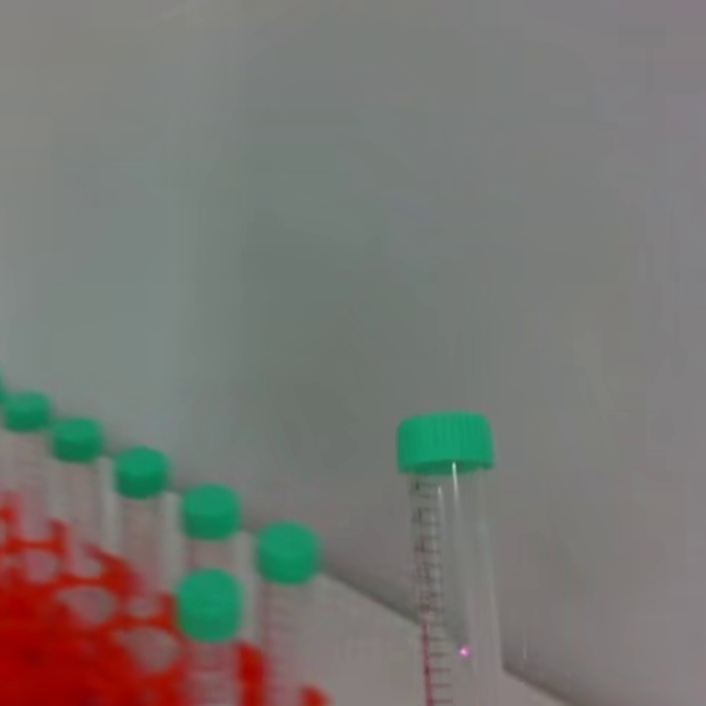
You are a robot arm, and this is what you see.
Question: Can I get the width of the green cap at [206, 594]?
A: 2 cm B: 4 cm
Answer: A

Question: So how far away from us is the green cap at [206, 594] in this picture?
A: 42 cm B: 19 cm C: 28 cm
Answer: C

